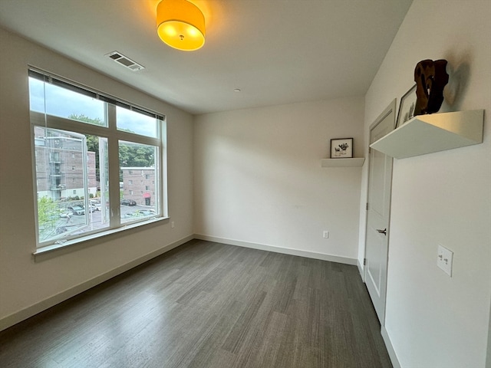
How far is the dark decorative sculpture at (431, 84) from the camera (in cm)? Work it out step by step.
Edges: (430, 59), (430, 113)
Physical size ≈ 25.3 cm
Size in pixels = 113 − 59 = 54 px
Focal length ≈ 200 px
Distance from the camera = focal length × physical size / size in pixels = 200 × 25.3 / 54 = 93.7 cm
